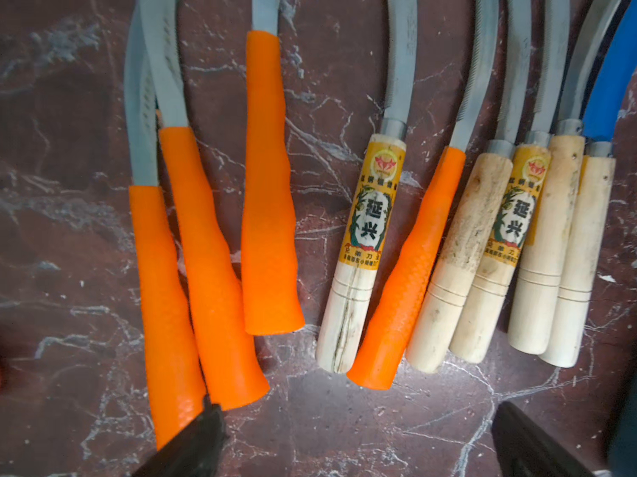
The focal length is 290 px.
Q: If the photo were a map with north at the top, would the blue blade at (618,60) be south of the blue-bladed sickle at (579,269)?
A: no
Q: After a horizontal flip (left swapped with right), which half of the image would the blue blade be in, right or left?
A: left
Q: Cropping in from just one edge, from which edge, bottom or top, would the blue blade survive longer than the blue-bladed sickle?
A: bottom
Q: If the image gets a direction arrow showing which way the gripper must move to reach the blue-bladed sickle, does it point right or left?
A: right
